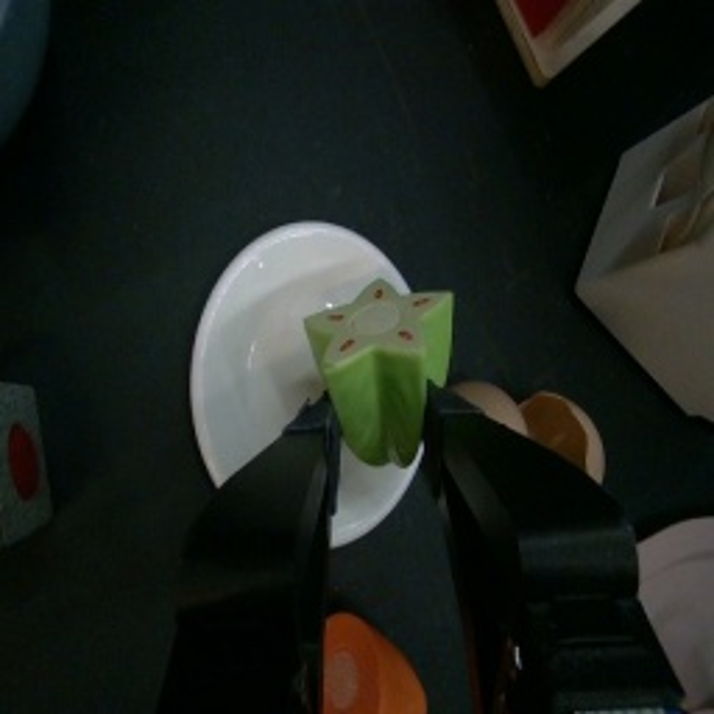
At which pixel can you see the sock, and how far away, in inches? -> I can't see the sock here.
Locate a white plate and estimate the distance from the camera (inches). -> x=249, y=350, 7.2 in
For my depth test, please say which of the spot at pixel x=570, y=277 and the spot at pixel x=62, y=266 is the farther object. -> The farther one is the spot at pixel x=570, y=277.
